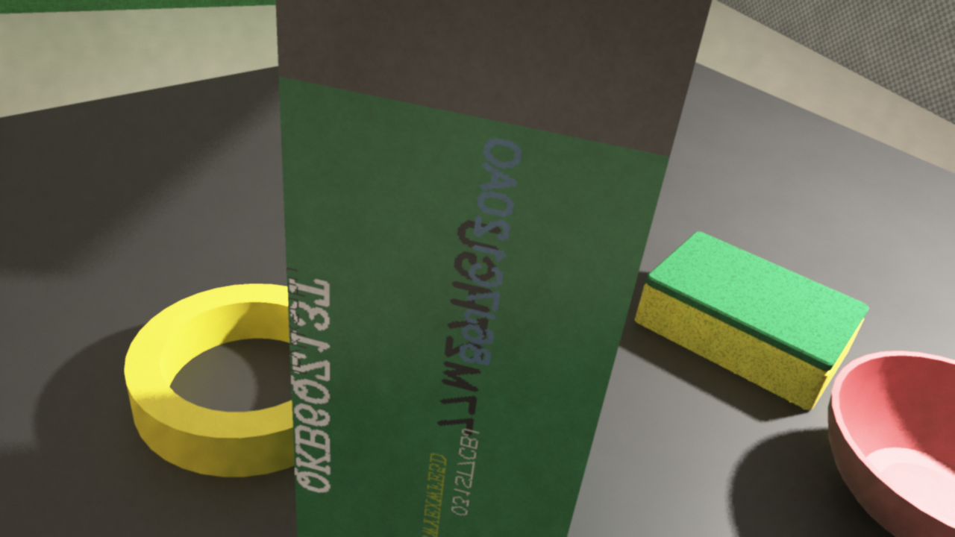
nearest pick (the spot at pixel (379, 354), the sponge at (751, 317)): The spot at pixel (379, 354).
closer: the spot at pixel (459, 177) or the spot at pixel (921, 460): The spot at pixel (459, 177).
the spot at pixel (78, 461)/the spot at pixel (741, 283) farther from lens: The spot at pixel (741, 283).
